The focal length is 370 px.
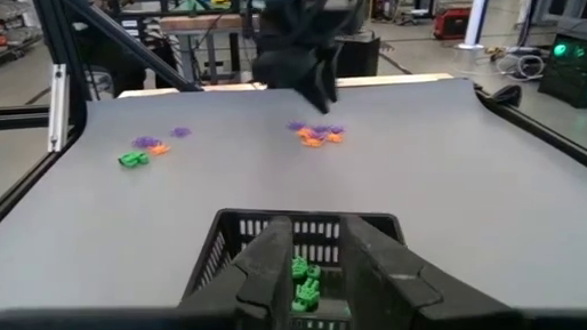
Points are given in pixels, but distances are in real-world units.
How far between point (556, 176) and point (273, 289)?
1.714ft

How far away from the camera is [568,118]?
9.116 ft

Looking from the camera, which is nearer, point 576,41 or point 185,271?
point 185,271

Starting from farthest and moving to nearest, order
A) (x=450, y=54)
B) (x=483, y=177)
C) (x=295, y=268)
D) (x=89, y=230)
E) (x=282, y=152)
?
(x=450, y=54) → (x=282, y=152) → (x=483, y=177) → (x=89, y=230) → (x=295, y=268)

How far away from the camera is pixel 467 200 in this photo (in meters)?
0.429

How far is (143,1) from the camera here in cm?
205.8

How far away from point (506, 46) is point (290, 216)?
4467 millimetres

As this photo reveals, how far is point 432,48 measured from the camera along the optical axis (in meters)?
4.400

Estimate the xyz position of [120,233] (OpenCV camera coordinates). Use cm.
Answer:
(-18.3, 7.3, 38.2)

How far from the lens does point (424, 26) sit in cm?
527.8

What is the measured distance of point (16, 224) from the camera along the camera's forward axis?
1.300 feet

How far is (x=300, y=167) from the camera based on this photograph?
0.500 meters

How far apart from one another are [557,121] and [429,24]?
3128 mm

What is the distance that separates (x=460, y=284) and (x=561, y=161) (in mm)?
545

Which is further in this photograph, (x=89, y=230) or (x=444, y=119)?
(x=444, y=119)

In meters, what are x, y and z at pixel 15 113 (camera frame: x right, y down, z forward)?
(-0.506, -0.093, 0.650)

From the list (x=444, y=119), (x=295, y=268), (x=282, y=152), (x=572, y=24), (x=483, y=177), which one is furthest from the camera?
(x=572, y=24)

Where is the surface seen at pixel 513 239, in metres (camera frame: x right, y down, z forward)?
(0.216, 0.073, 0.369)

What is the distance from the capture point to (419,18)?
529.1 cm

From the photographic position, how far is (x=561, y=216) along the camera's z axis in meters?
0.401

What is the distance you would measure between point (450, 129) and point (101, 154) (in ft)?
1.774

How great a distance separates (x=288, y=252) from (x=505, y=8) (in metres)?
6.140

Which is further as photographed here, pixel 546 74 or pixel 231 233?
pixel 546 74
